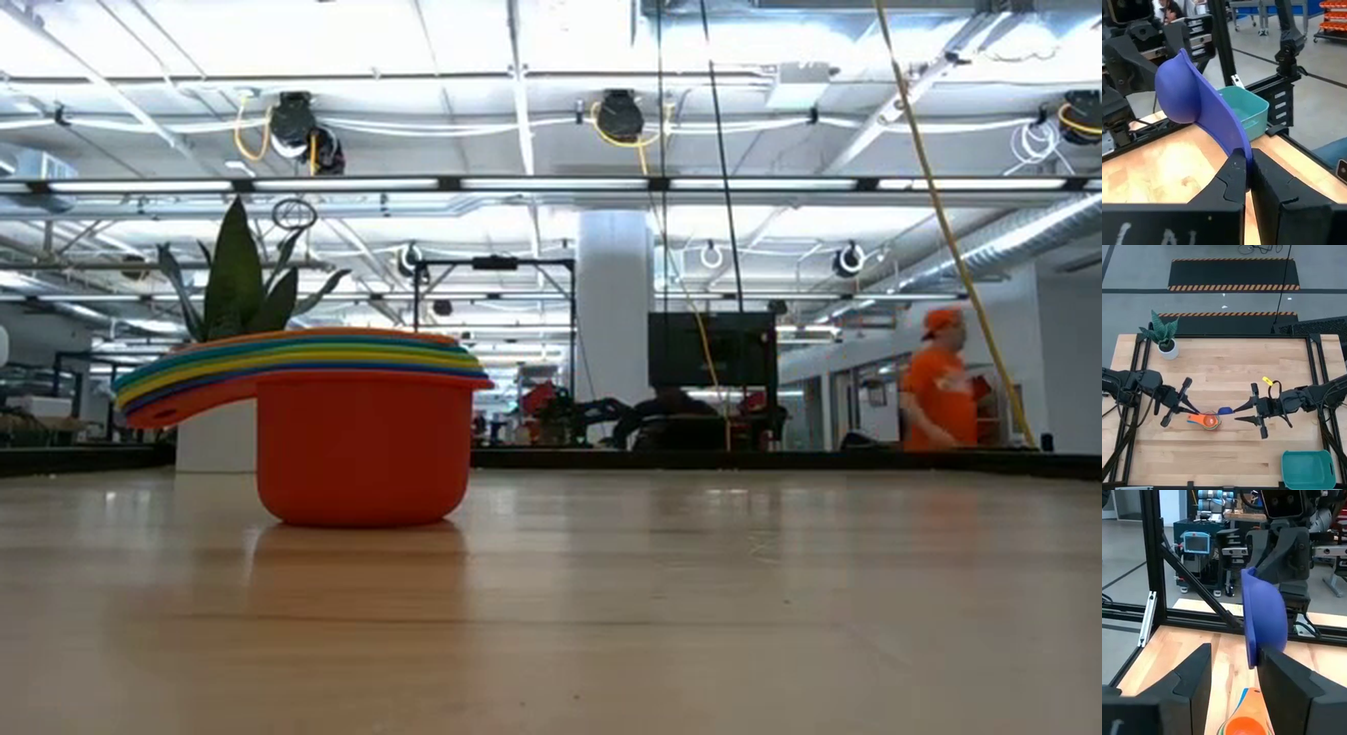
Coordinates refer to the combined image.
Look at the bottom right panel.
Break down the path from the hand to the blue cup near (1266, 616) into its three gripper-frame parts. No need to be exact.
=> right 18 mm, up 14 mm, forward 11 mm
